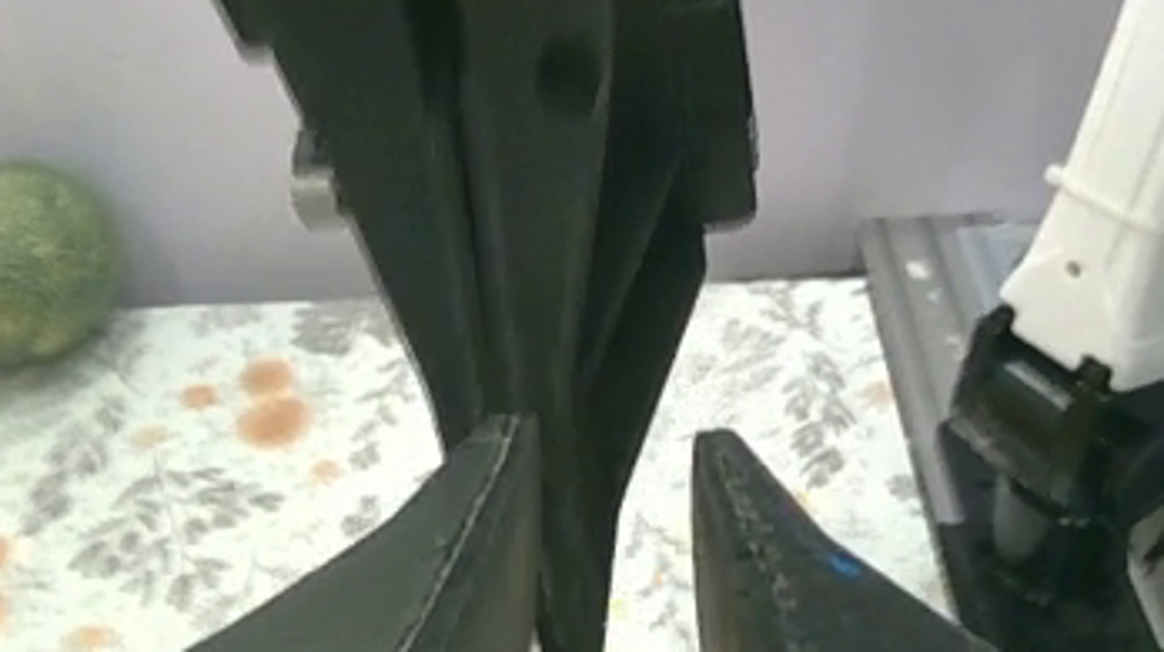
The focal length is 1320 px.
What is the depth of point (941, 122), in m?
0.806
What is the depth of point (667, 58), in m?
0.188
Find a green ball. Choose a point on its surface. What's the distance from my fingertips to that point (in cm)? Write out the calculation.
Where the fingertips would meet: pixel (610, 448), depth ≈ 14.9 cm
Green ball: pixel (5, 252), depth ≈ 70.6 cm
Ahead = object depth - fingertip depth = 70.6 - 14.9 = 55.7 cm
Right of the fingertips ≈ -33.3 cm
Down from the fingertips ≈ -3.8 cm
Distance = √(ahead² + right² + down²) = √(55.7² + (-33.3)² + (-3.8)²) = 65.0 cm
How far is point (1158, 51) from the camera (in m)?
0.455
